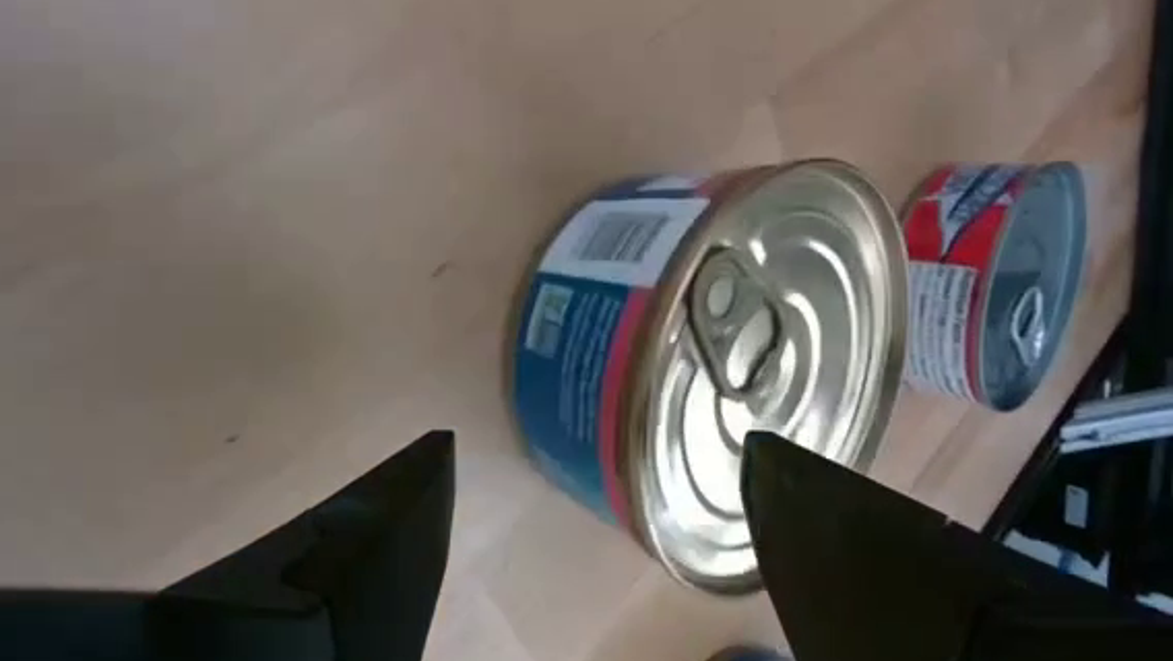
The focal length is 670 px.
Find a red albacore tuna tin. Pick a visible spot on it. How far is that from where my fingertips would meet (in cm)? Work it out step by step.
Where the fingertips would meet: pixel (580, 457), depth ≈ 11.0 cm
Red albacore tuna tin: pixel (996, 213), depth ≈ 20.6 cm
Forward = object depth − fingertip depth = 20.6 − 11.0 = 9.6 cm
Right of the fingertips ≈ 13.9 cm
Down from the fingertips ≈ -5.9 cm
Total distance = √(forward² + right² + down²) = √(9.6² + 13.9² + (-5.9)²) = 17.9 cm
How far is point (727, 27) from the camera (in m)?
0.148
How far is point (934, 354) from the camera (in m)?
0.220
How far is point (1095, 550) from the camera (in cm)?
51.9
